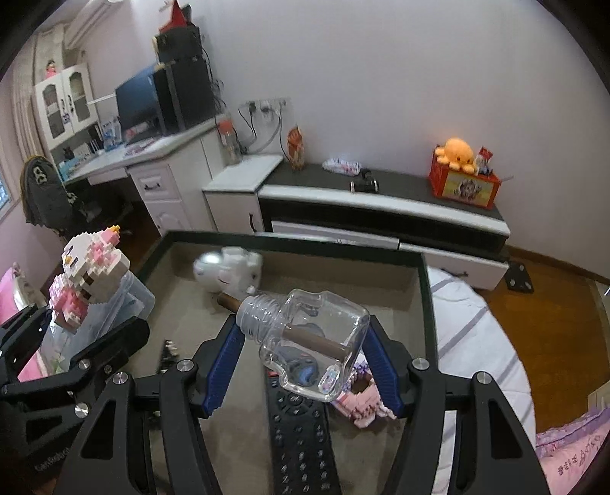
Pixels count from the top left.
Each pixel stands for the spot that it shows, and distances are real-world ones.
The straight-line distance between the spot at pixel x=318, y=164 and the spot at pixel x=374, y=345 is 122.1 cm.
The distance from the camera to the spot at pixel x=289, y=222 is 107.4 cm.
From the spot at pixel x=463, y=127 to the spot at pixel x=289, y=222 it is 100.4 cm.
The camera is separated from the spot at pixel x=318, y=164 by 117.9 cm.
In this image, the depth of the spot at pixel x=463, y=127 is roughly 80.6 cm.
From the viewpoint of this photo, the spot at pixel x=313, y=223 is 103.9 cm away.
From the lens, the spot at pixel x=209, y=184 is about 107.8 cm away.
Depth-wise, of the spot at pixel x=374, y=345 and the spot at pixel x=390, y=165, the nearer is the spot at pixel x=374, y=345.
